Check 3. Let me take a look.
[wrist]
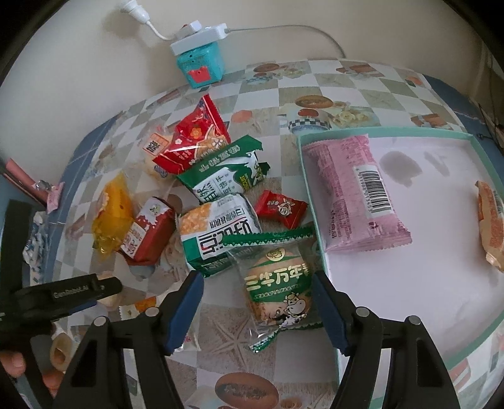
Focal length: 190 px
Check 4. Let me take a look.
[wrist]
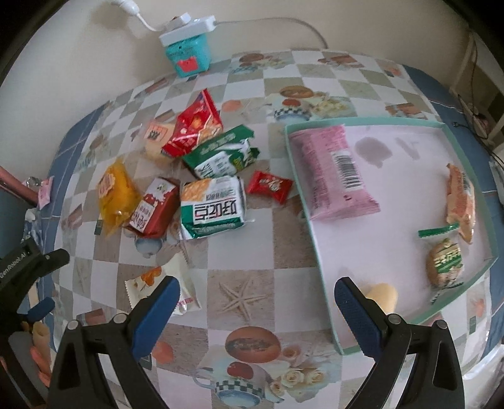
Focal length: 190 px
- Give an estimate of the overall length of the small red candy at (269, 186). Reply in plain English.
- A ruler laid along the small red candy at (269, 186) would read about 4.4 cm.
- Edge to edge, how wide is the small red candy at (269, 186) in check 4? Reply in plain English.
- From the image, the width of the small red candy at (269, 186) in check 4 is estimated at 2.4 cm.
